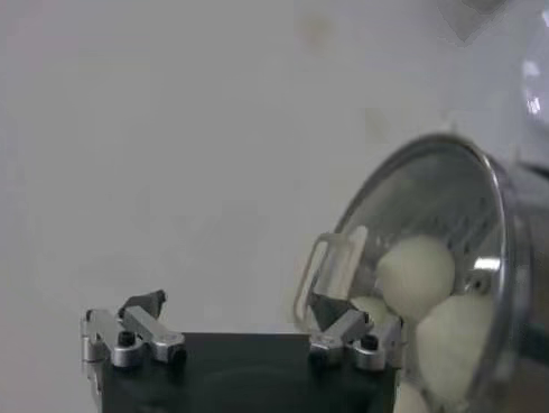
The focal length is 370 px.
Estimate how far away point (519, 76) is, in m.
0.623
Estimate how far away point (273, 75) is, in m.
0.697
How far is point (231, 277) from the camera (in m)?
0.613
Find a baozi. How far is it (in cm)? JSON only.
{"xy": [416, 273], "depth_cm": 36.0}
